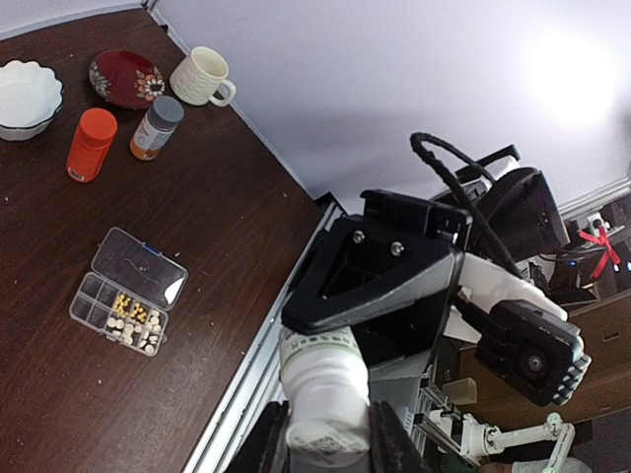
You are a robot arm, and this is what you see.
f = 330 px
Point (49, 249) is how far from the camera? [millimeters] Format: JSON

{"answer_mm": 326}

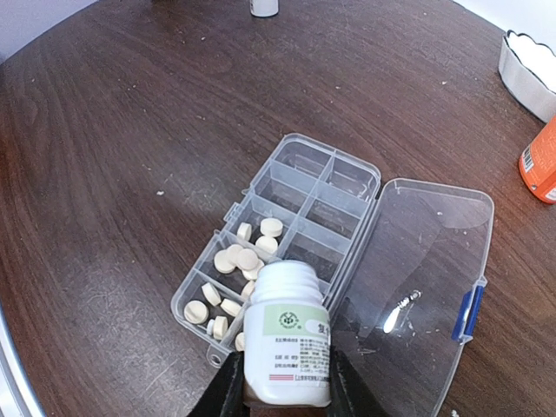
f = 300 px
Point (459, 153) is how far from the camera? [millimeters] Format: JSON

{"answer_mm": 197}

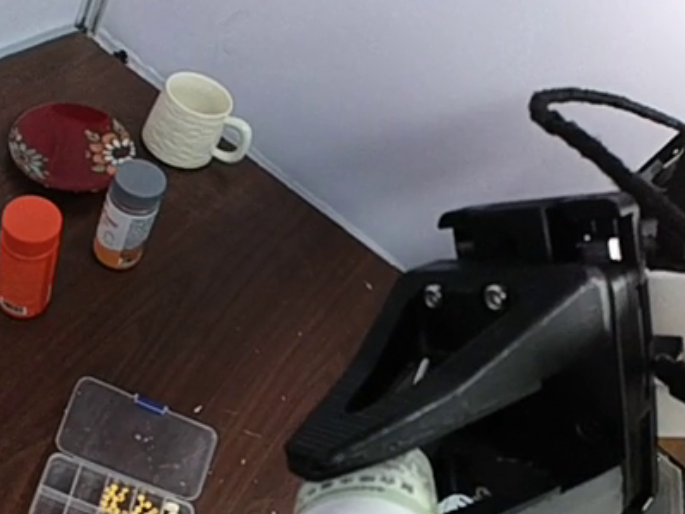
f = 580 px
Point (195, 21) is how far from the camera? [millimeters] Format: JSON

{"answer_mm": 804}

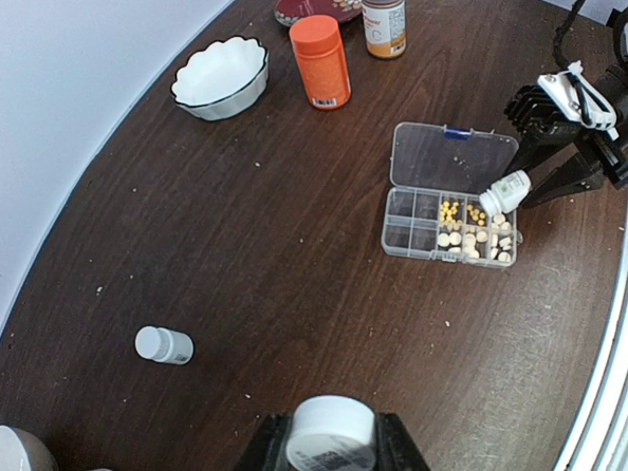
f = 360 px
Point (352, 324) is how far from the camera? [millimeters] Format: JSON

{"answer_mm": 313}

